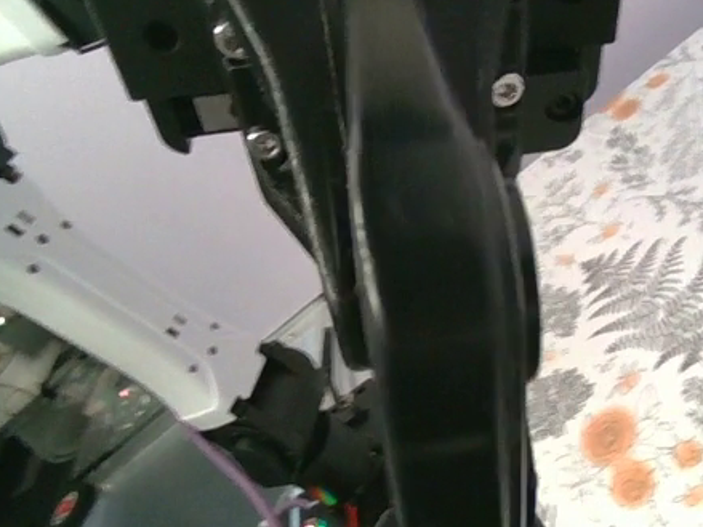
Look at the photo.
Q1. Which lies at a shorter distance from the camera: the spot at (445, 377) or the spot at (36, 393)?
A1. spot at (445, 377)

Q2. Next: the spot at (221, 168) or the spot at (20, 186), which is closer to the camera?
A2. spot at (20, 186)

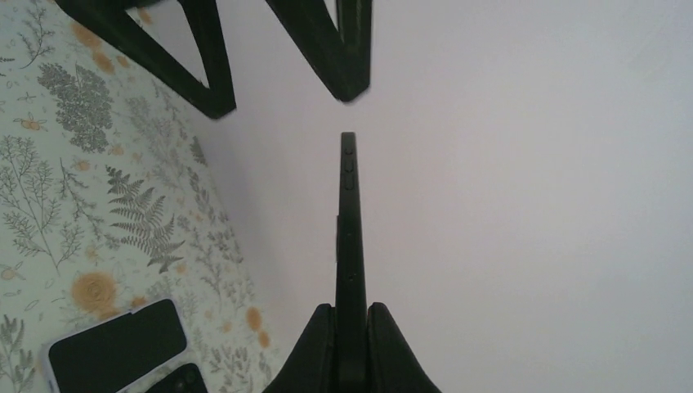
Q3. Which lies at a shorter distance from the camera: the spot at (48, 226) or the spot at (475, 168)?
A3. spot at (48, 226)

Q4. Next: the spot at (447, 252) or the spot at (364, 19), which is closer to the camera?
A4. spot at (364, 19)

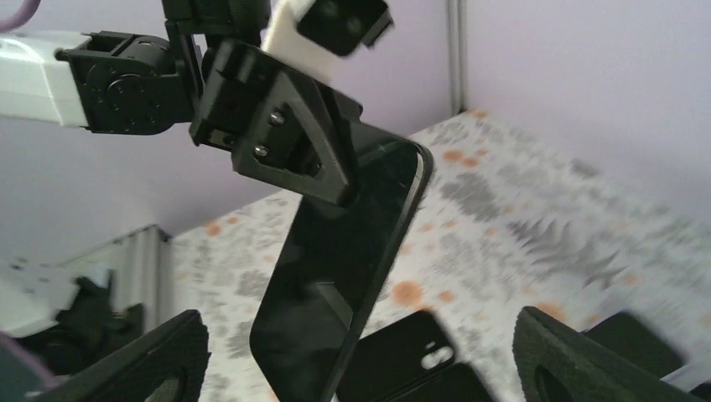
Q5. Which lies at a shorter distance from the camera: the spot at (659, 113) or the spot at (318, 30)?
A5. spot at (318, 30)

Q6. Next: the spot at (591, 293) or the spot at (339, 154), which is closer to the camera?
A6. spot at (339, 154)

